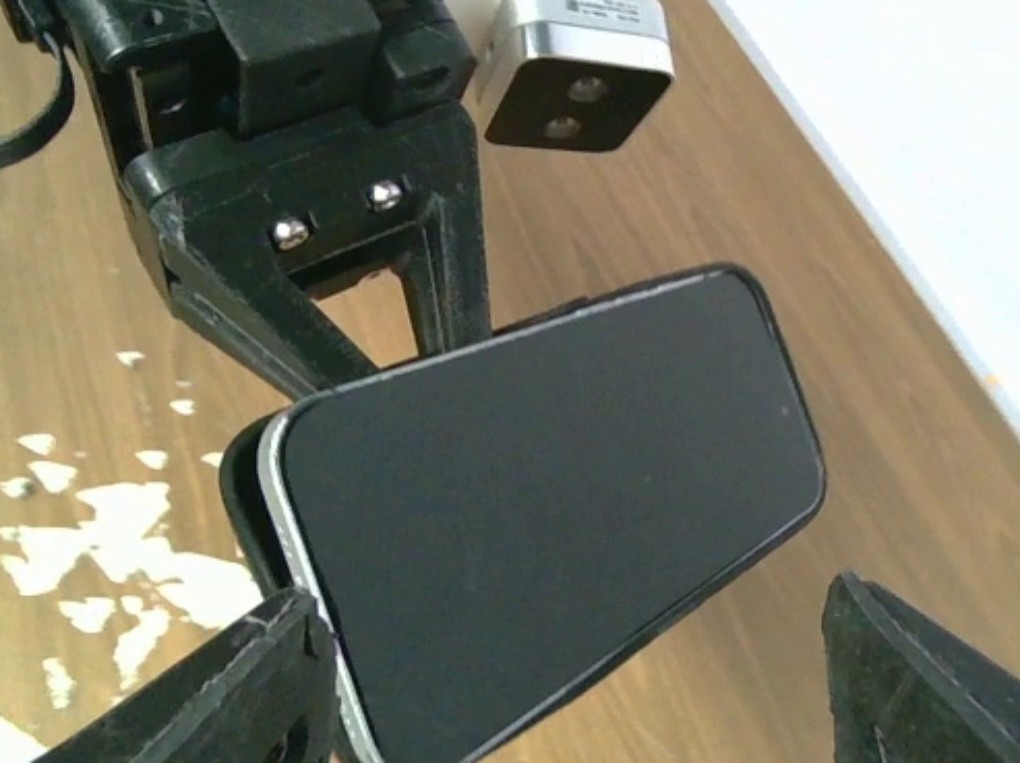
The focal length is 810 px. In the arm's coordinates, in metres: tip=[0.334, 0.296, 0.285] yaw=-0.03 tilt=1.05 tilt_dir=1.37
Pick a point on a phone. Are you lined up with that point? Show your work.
Phone: pixel (505, 509)
Where the gripper would land, going straight down: (483, 710)
Offset right in the image ≈ 0.001 m
Offset up in the image ≈ 0.035 m
Image right, in the arm's axes = (cos(yaw), sin(yaw)) = (cos(-0.03), sin(-0.03)) = (1.000, -0.030)
Image up, in the arm's axes = (-sin(yaw), cos(yaw)) = (0.030, 1.000)
Move = offset right * image right + offset up * image up = 0.001 * (1.000, -0.030) + 0.035 * (0.030, 1.000) = (0.002, 0.035) m
New position = tip + move = (0.334, 0.296) + (0.002, 0.035) = (0.336, 0.331) m
Length of the move = sqrt(0.002^2 + 0.035^2) = 0.035 m
Lined up (within 0.02 m)? 0.035 >= 0.02, so no
